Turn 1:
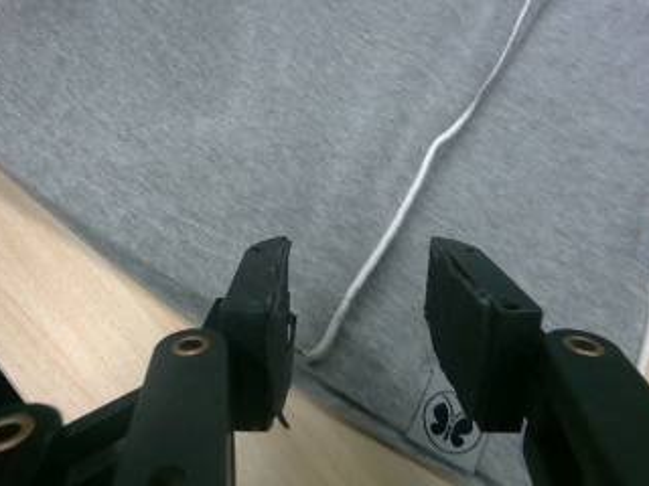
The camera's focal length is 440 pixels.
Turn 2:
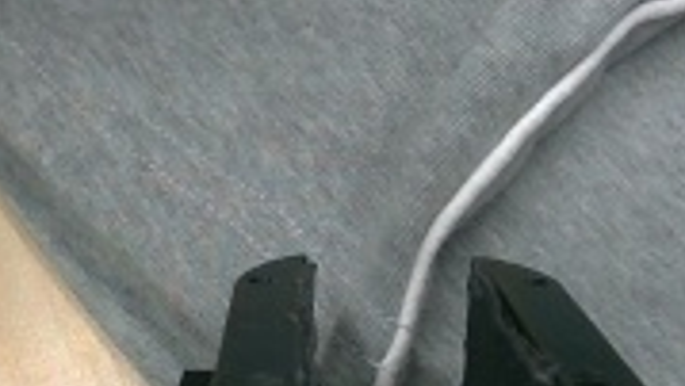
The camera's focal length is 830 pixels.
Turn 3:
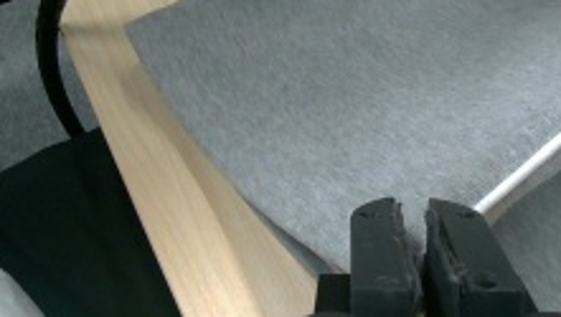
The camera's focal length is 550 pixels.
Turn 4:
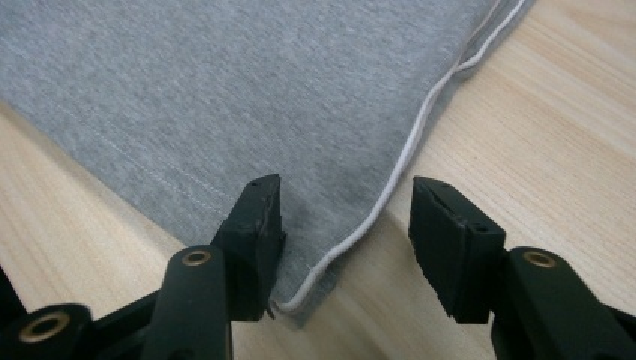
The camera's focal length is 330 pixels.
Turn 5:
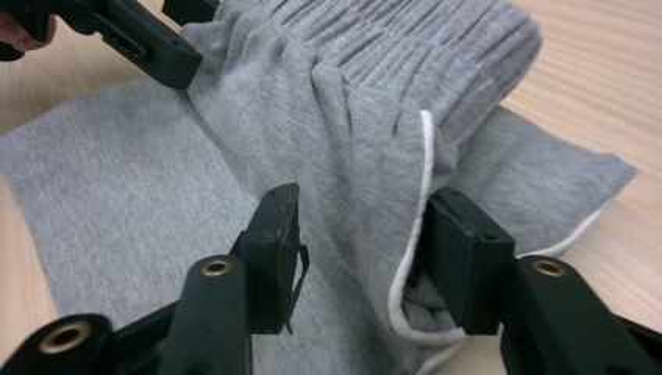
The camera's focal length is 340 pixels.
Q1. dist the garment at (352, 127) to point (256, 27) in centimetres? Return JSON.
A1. {"estimate_cm": 8.2}

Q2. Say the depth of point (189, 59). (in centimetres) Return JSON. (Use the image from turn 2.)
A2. {"estimate_cm": 14.8}

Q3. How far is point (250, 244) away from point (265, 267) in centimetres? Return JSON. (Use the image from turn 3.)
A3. {"estimate_cm": 1.2}

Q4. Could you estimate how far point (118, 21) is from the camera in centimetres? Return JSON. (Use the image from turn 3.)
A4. {"estimate_cm": 30.9}

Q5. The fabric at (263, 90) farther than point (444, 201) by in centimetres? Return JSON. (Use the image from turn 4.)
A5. {"estimate_cm": 5.8}

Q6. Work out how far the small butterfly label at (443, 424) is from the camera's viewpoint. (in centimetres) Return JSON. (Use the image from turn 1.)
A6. {"estimate_cm": 12.2}

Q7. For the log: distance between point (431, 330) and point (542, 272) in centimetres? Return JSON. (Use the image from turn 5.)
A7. {"estimate_cm": 3.2}

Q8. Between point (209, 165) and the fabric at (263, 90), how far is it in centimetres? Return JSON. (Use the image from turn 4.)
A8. {"estimate_cm": 3.8}

